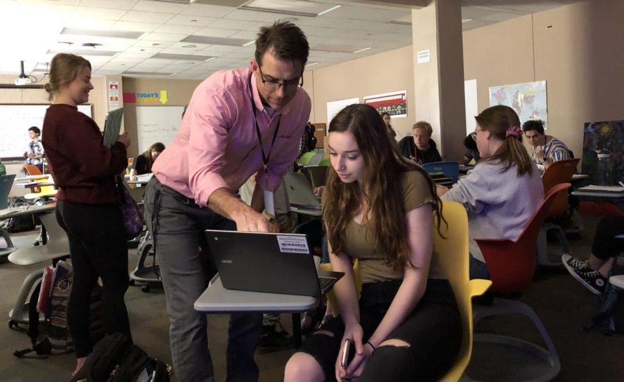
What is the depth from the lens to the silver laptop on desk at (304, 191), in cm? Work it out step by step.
Edge pixels: (289, 172), (308, 209)
True size parallel to the image plane ≈ 29.4 cm
Apparent size = √((308 - 289)² + (209 - 172)²) = 42 px
Focal length ≈ 540 px
Depth = focal length · true size / apparent size = 540 · 29.4 / 42 = 378.0 cm
